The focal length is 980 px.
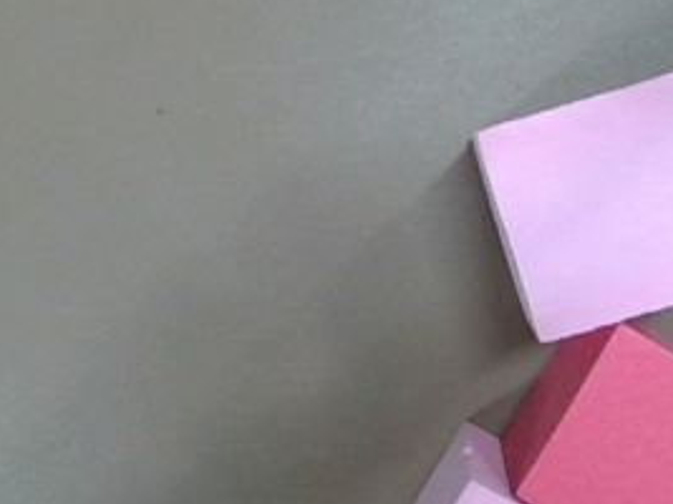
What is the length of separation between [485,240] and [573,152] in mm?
70

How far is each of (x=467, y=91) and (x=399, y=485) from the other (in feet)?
0.451

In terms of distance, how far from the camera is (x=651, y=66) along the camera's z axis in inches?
12.44

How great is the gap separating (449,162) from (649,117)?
82mm

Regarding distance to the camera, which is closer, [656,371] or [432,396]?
[656,371]

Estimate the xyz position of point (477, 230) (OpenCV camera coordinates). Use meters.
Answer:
(0.048, -0.007, 0.328)

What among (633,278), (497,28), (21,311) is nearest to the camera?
(633,278)

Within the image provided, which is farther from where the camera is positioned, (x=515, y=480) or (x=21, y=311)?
(x=21, y=311)

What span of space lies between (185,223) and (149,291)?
0.088 feet

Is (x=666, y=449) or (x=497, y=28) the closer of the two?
(x=666, y=449)

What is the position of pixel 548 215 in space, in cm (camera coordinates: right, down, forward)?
(5.8, -1.0, 26.5)

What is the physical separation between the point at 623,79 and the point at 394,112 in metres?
0.077

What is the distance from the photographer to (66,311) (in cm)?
34.7

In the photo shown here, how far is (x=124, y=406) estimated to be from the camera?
1.142 ft

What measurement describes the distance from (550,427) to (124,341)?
0.500 ft

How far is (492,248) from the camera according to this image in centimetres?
32.7

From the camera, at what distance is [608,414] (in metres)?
0.270

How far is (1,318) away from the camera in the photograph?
350mm

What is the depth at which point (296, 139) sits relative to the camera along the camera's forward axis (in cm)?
33.2

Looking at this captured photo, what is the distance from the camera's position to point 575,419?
271mm

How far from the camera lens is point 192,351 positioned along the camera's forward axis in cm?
34.3

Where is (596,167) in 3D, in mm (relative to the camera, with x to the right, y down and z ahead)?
(71, -23, 262)

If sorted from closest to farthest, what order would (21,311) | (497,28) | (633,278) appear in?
(633,278) → (497,28) → (21,311)
